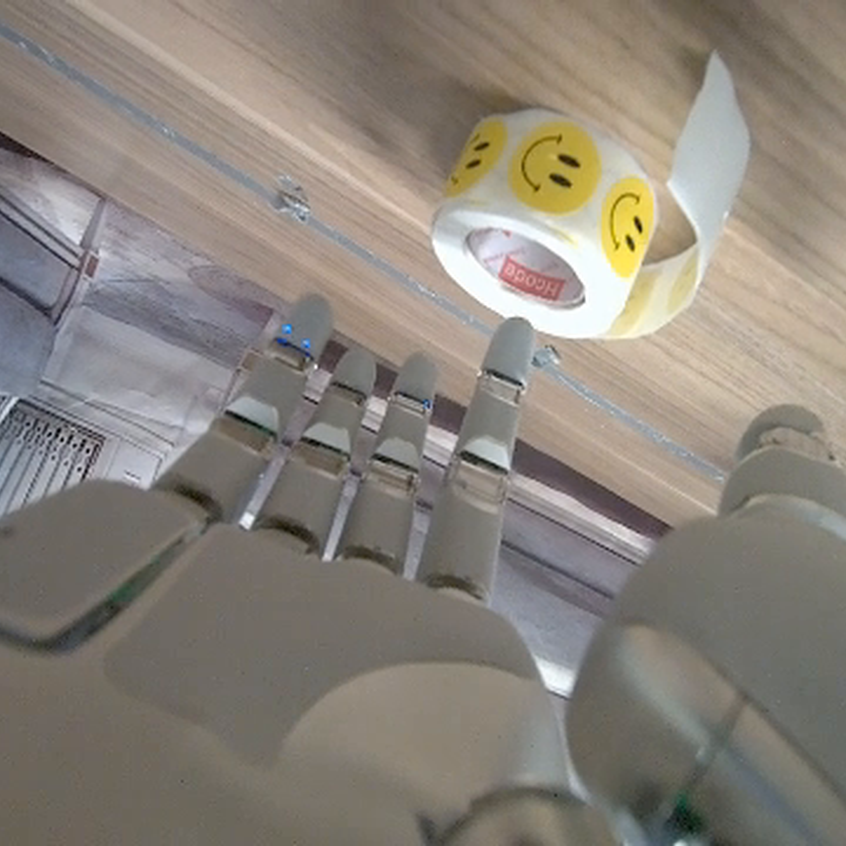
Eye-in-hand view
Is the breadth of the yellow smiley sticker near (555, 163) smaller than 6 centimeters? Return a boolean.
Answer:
True
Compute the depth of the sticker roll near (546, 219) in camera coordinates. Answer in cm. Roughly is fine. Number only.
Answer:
14
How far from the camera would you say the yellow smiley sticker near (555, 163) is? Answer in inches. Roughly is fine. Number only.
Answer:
5
